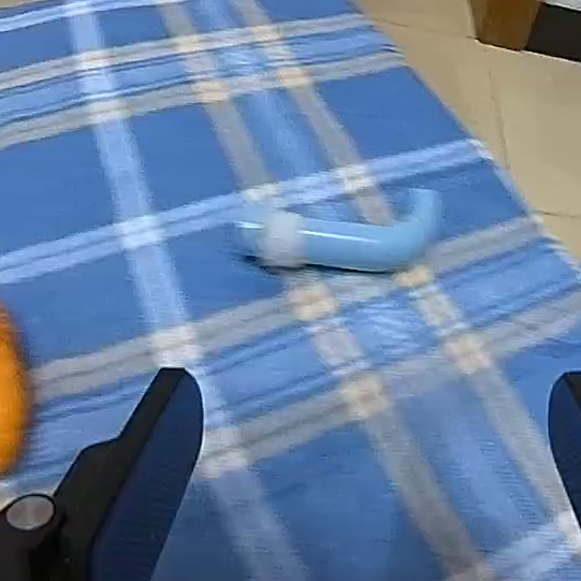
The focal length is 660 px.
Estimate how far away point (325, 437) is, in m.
0.184
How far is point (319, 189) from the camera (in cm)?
25.1
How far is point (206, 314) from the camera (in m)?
0.204
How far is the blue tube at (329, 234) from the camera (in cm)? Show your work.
Real span ≈ 7.0 cm
Endpoints: (235, 238), (439, 230)
Apparent span = √((439 - 235)² + (238 - 230)²) = 204 px
Depth = focal length · real span / apparent span = 660 · 7.0 / 204 = 22.6 cm
